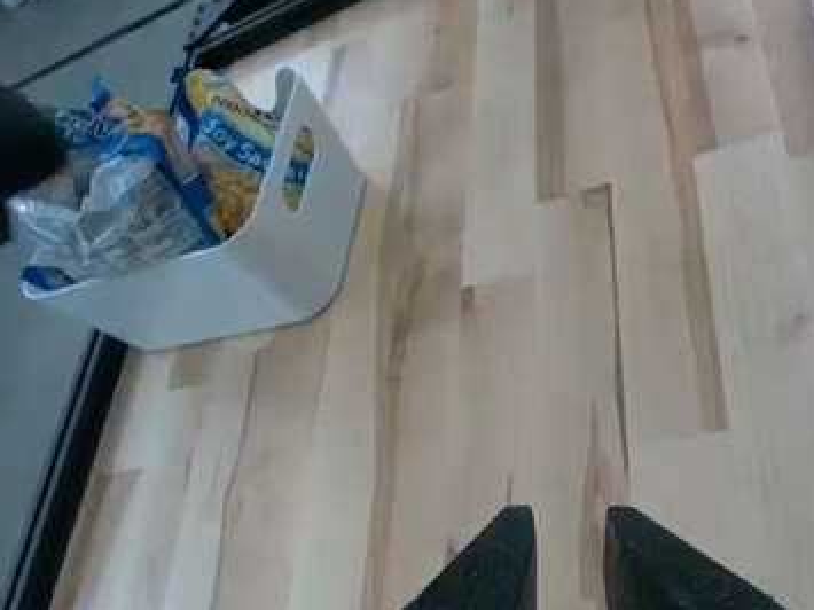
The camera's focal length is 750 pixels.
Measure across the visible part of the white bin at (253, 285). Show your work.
Actual span ≈ 18.5 cm
Opposite edges: (119, 338), (347, 153)
Apparent span = √((347 − 119)² + (338 − 153)²) = 294 px
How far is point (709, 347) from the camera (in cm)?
32.7
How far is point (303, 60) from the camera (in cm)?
59.6
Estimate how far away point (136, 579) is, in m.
0.422
